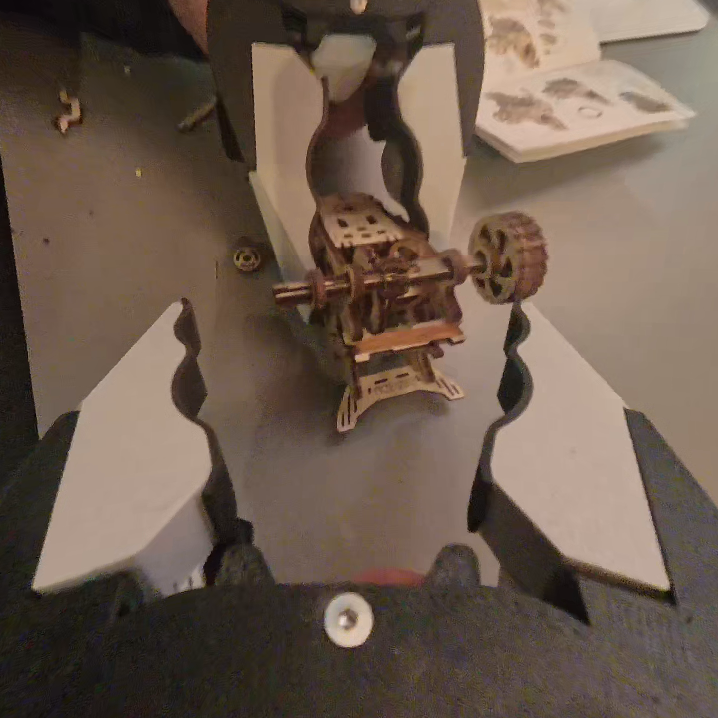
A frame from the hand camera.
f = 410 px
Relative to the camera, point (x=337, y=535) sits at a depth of 165 mm.
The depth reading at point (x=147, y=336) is 105 mm.
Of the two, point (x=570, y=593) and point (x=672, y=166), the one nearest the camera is point (x=570, y=593).
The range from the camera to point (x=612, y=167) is 268 mm.
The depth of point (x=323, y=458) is 174 mm.
